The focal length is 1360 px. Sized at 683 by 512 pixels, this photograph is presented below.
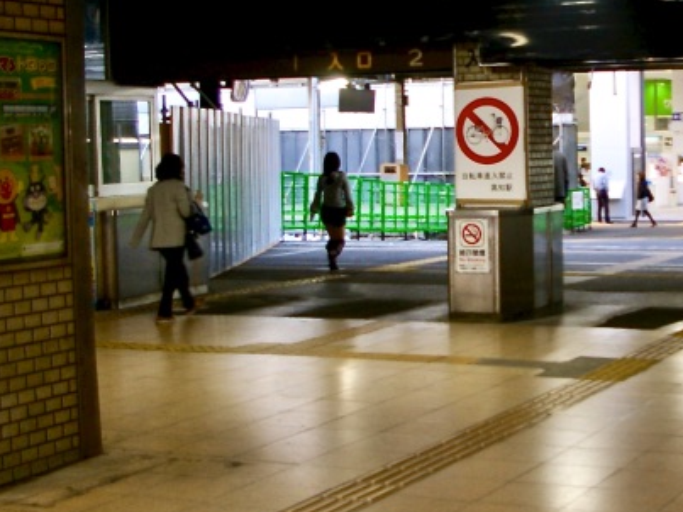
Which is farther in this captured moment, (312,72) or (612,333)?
(312,72)

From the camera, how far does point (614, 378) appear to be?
9037 mm

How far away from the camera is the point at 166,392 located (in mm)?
9333

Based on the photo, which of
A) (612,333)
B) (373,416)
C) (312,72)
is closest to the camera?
(373,416)

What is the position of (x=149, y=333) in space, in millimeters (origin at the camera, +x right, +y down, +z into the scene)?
(-1663, 674, 12406)

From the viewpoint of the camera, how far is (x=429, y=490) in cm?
644

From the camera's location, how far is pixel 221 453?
24.4 feet

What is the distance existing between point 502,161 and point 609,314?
5.69 feet

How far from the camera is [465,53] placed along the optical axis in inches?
492

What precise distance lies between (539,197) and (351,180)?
1299 centimetres

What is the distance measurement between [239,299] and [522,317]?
3.74m

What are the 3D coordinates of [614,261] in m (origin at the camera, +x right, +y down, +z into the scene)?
(3.66, 0.08, 17.95)

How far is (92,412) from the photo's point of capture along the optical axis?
24.5ft

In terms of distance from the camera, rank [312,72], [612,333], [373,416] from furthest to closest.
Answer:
[312,72] → [612,333] → [373,416]

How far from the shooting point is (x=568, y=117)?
83.6 feet

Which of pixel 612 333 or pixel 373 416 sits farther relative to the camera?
pixel 612 333

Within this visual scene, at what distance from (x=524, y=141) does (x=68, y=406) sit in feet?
20.2

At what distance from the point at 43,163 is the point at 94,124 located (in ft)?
23.4

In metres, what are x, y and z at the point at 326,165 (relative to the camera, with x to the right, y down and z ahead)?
(-0.18, -1.18, 17.82)

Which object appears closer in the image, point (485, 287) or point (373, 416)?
point (373, 416)

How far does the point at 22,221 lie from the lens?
7.00 metres

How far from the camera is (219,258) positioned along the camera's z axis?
682 inches

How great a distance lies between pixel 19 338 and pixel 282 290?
8.81 meters
